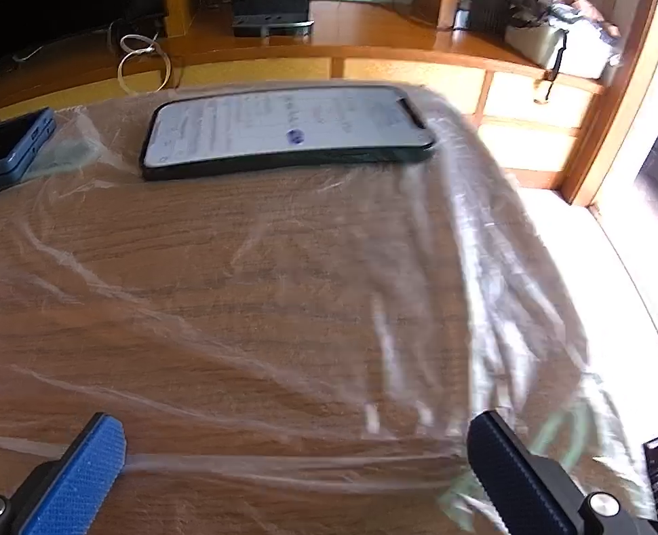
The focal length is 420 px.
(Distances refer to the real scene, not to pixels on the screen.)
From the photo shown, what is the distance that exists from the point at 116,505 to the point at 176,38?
1.240 m

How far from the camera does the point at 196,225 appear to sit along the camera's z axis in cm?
15.8

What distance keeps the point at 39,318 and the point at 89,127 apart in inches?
5.22

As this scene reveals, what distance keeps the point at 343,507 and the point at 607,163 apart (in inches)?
63.13

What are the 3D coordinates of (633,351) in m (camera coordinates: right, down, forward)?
(0.935, 0.229, 1.007)

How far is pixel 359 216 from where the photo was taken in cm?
16.6

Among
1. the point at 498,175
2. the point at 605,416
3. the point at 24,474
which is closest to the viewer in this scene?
the point at 24,474

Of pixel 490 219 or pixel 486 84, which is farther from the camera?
pixel 486 84

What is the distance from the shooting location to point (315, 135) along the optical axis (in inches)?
7.57

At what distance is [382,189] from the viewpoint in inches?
7.04

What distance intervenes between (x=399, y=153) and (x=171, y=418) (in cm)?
15.0

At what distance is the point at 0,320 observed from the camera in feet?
0.404

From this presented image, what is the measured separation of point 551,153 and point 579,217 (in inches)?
10.52

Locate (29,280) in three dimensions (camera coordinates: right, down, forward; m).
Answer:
(-0.119, 0.003, 0.136)

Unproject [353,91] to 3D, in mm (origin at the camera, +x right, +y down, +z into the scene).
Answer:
(15, -101, 225)

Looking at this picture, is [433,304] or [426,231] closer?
[433,304]

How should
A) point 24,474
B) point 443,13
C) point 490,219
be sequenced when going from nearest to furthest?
1. point 24,474
2. point 490,219
3. point 443,13

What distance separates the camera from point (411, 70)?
1.062 m

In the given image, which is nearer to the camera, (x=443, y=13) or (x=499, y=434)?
(x=499, y=434)

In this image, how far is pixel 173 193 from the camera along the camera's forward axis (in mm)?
170

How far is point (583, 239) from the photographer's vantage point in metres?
1.302

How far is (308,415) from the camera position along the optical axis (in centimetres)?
11.3

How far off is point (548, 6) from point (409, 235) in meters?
1.227
